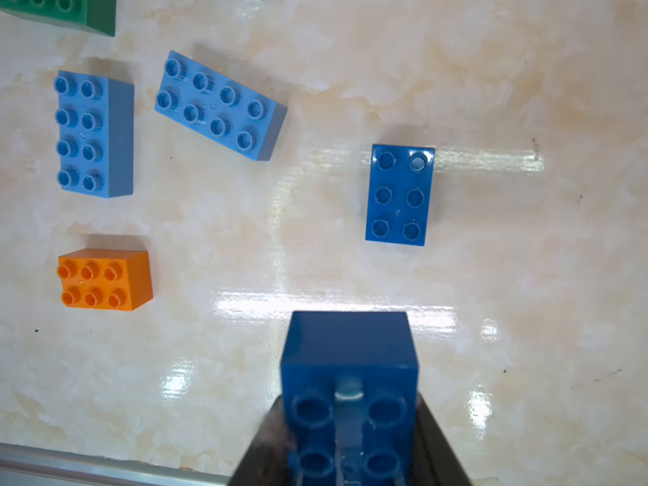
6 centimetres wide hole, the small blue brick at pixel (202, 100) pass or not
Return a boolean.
true
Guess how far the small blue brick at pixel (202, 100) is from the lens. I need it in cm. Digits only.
17.7
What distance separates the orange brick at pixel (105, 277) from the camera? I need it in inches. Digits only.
7.8
